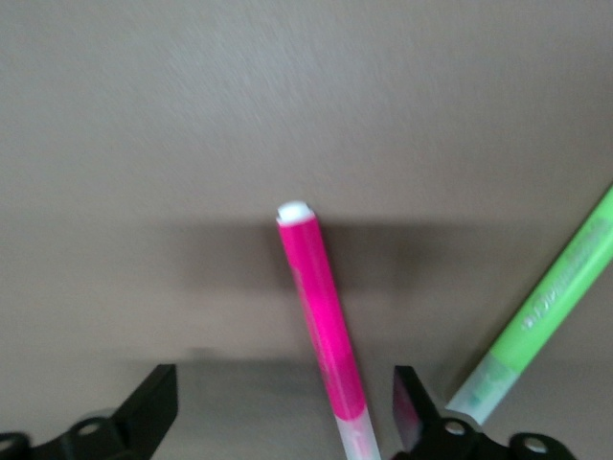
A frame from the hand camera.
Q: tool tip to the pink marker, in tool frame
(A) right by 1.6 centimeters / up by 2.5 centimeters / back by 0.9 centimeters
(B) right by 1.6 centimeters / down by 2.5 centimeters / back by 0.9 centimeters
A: A
